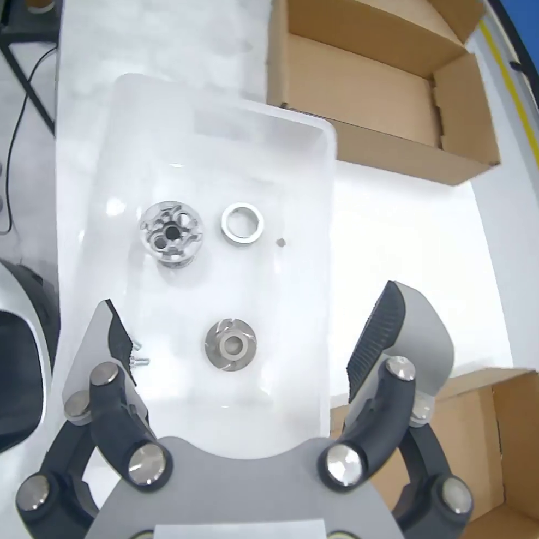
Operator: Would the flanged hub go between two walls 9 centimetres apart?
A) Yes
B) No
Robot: A
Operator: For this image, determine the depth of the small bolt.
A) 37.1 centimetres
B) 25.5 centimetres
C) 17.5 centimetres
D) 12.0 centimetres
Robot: B
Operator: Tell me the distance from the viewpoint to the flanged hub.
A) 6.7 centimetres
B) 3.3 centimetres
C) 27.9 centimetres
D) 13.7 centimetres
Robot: C
